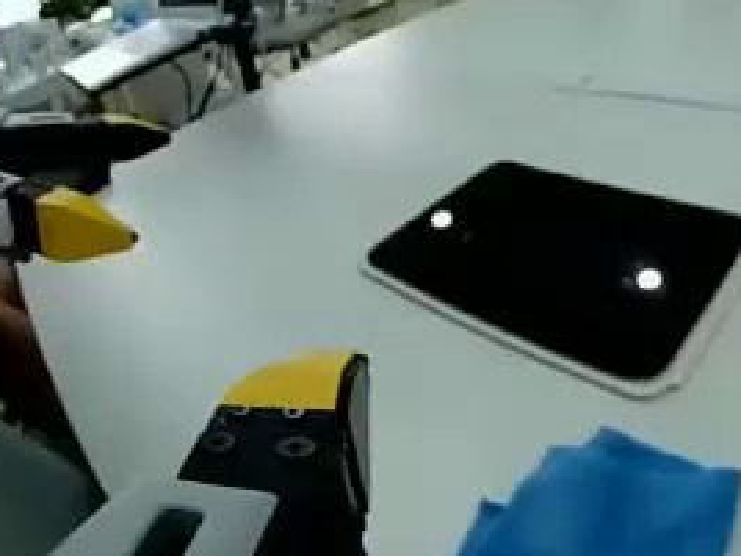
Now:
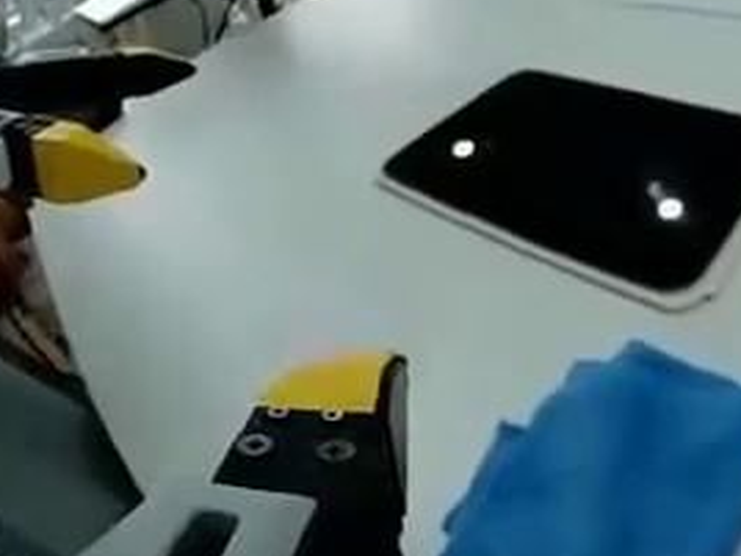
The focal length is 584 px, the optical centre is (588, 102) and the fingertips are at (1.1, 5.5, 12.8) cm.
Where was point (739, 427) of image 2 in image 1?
[702, 507]
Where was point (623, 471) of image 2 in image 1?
[595, 546]
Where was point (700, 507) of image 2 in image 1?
out of view
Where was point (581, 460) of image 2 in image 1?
[557, 535]
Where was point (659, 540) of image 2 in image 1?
out of view
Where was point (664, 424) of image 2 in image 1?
[633, 504]
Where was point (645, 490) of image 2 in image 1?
out of view
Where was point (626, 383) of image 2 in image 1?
[597, 467]
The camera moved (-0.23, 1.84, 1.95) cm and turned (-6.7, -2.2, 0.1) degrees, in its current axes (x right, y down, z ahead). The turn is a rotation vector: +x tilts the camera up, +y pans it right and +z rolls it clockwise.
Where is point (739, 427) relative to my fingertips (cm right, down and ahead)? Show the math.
Match in image 1: (702, 507)
Lens distortion: noticeable, but triangulation still works here
Corrected for the turn = (702, 507) rotated by (6.7, 2.2, -0.1) degrees = (717, 416)
Disparity in x = 717 − 739 = -22 px
Pixels from centre = 717 − 588 = 129 px
Depth = (focal length × move right − pixels from centre × move ahead) ÷ disparity = (584 × (-0.23) − 129 × 1.95) ÷ (-22) = (-134.32 − 251.55) ÷ (-22) = -385.87 ÷ (-22) = 17.5 cm
Right of the camera ≈ 5.2 cm
Down from the camera ≈ 11.2 cm
From the fingertips = (right, down, depth) − fingertips = (5.2, 11.2, 17.5) − (1.1, 5.5, 12.8) = (4.1, 5.7, 4.7) cm
If I closed now, would that point be between the fingertips? no
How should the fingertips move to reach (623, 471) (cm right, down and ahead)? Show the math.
Match in image 1: (595, 546)
Lens distortion: too large to triangulate
Depth by eye ≈ 17.2 cm
Right of the camera ≈ 1.2 cm
Down from the camera ≈ 12.7 cm
From the fingertips = (right, down, depth) − fingertips = (1.2, 12.7, 17.2) − (1.1, 5.5, 12.8) = (0.1, 7.2, 4.4) cm
If I closed now, would that point be between the fingertips? no
